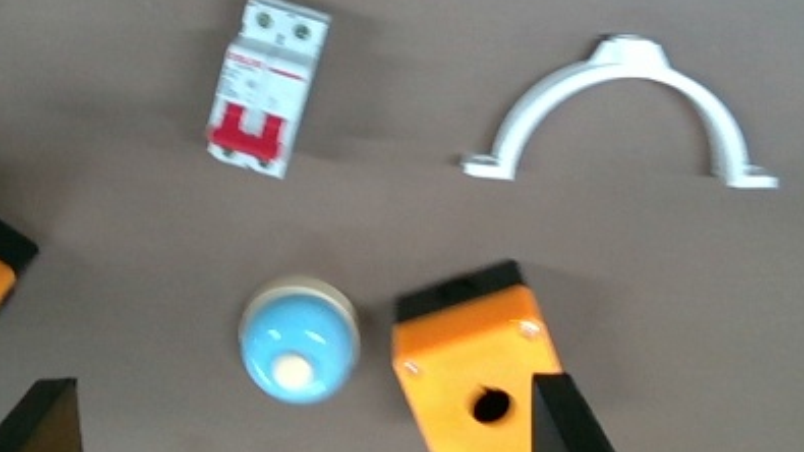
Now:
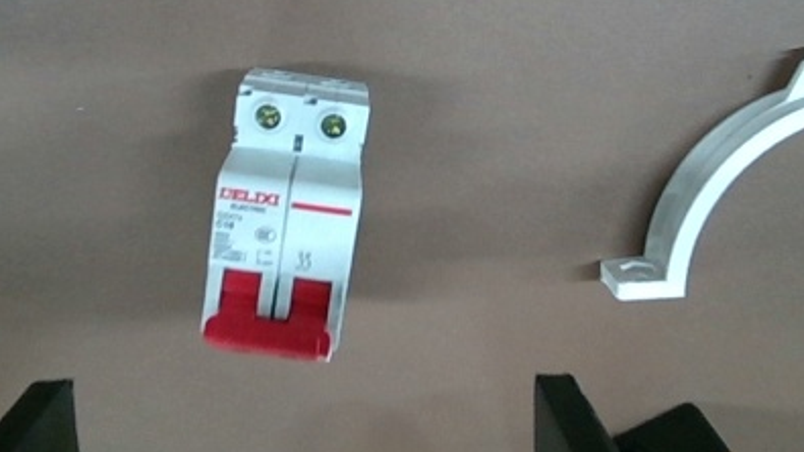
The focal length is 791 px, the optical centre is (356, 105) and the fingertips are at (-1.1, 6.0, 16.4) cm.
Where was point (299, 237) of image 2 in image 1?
[271, 88]
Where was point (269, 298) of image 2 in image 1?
[248, 121]
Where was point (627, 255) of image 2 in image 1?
[482, 152]
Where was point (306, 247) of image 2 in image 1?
[275, 96]
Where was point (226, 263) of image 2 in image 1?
[226, 97]
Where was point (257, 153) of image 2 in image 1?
[253, 40]
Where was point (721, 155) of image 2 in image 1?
[543, 91]
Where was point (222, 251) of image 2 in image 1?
[225, 89]
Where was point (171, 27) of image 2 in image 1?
out of view
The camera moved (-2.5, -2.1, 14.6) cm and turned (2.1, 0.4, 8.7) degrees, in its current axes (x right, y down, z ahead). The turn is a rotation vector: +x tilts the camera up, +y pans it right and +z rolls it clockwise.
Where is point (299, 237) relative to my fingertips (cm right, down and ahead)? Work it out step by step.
In image 1: (271, 88)
Lens distortion: small
Without the rotation = (271, 88) rotated by (-2.1, -0.4, -8.7) degrees = (266, 130)
Parallax in y = 130 - 237 = -107 px
Pixels from centre = 130 - 105 = 25 px
Depth = (focal length * move down - pixels from centre * move ahead) / parallax = (791 * (-2.1) - 25 * 14.6) / (-107) = (-1661.1 - 365) / (-107) = -2026.1 / (-107) = 18.9 cm
Right of the camera = (x - centre x) * depth / focal length = (299 - 356) * 18.9 / 791 = -1.4 cm
Down from the camera = (y - centre y) * depth / focal length = (237 - 105) * 18.9 / 791 = 3.2 cm
From the fingertips = (right, down, depth) - fingertips = (-1.4, 3.2, 18.9) - (-1.1, 6.0, 16.4) = (-0.3, -2.8, 2.5) cm
Between the fingers? no
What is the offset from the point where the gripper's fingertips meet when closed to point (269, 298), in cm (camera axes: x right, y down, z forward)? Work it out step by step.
In image 1: (248, 121)
Lens distortion: small
Without the rotation = (248, 121) rotated by (-2.1, -0.4, -8.7) degrees = (248, 167)
Parallax in y = 167 - 298 = -131 px
Pixels from centre = 167 - 105 = 62 px
Depth = (focal length * move down - pixels from centre * move ahead) / parallax = (791 * (-2.1) - 62 * 14.6) / (-131) = (-1661.1 - 905.2) / (-131) = -2566.3 / (-131) = 19.6 cm
Right of the camera = (x - centre x) * depth / focal length = (269 - 356) * 19.6 / 791 = -2.2 cm
Down from the camera = (y - centre y) * depth / focal length = (298 - 105) * 19.6 / 791 = 4.8 cm
From the fingertips = (right, down, depth) - fingertips = (-2.2, 4.8, 19.6) - (-1.1, 6.0, 16.4) = (-1.1, -1.2, 3.2) cm
Between the fingers? no
